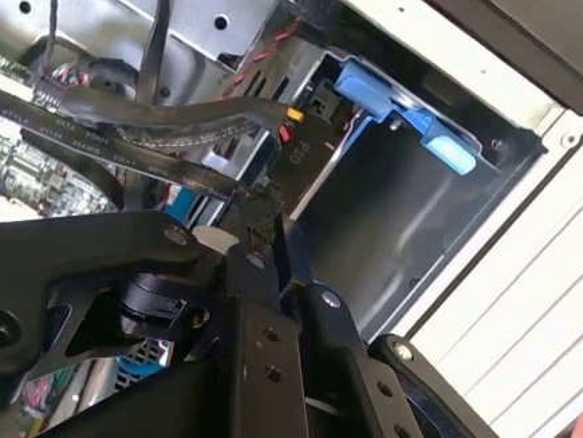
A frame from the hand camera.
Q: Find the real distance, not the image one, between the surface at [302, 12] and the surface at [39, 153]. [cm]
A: 18.7 centimetres
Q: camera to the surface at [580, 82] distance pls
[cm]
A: 14.9 centimetres
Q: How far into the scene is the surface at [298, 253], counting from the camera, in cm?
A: 13.4 centimetres
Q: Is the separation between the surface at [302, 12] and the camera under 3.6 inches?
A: no
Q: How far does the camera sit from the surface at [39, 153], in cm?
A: 28.4 centimetres
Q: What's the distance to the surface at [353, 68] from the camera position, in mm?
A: 156 millimetres
